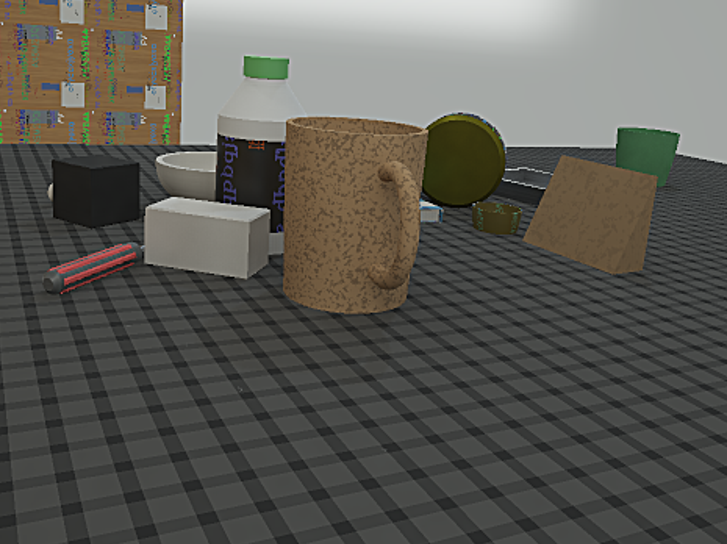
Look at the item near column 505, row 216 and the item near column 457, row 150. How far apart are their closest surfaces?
40 millimeters

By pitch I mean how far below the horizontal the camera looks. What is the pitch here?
17°

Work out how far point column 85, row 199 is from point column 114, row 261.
117 millimeters

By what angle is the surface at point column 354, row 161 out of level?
89°

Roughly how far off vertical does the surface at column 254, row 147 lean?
0°

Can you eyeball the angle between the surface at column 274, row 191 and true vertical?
0°

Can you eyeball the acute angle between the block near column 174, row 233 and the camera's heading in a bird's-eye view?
78°

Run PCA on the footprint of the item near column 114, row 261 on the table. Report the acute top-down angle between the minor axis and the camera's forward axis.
71°

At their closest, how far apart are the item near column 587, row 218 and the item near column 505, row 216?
17 millimeters

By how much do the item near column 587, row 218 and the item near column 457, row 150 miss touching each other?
83 millimeters

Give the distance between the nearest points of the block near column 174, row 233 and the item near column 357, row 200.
21 millimeters

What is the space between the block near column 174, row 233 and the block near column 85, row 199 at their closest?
78 millimeters

